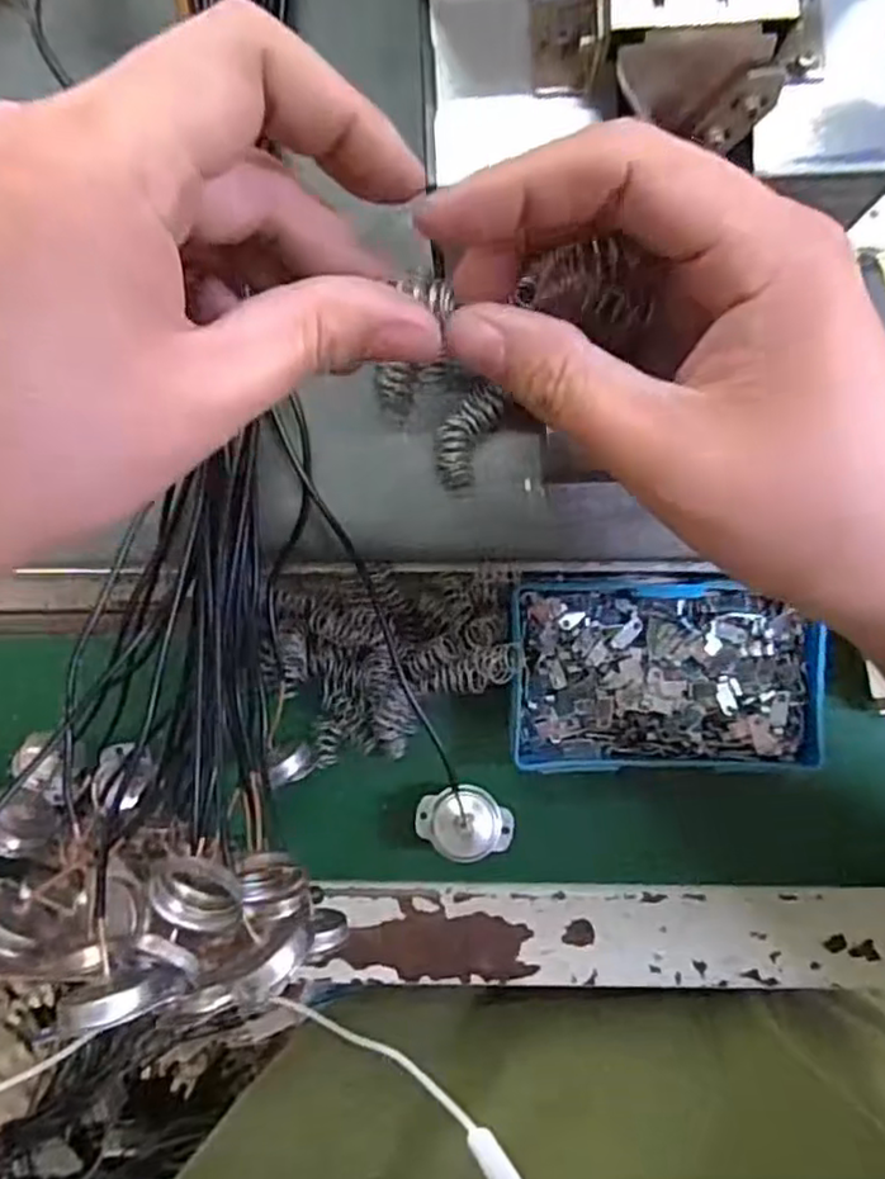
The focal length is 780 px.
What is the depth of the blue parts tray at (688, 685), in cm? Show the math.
Edges: (516, 676), (825, 676)
Physical size ~ 11.8 cm
Size in pixels = 825 - 516 = 309 px
Depth = focal length * physical size / size in pixels = 780 * 11.8 / 309 = 29.8 cm
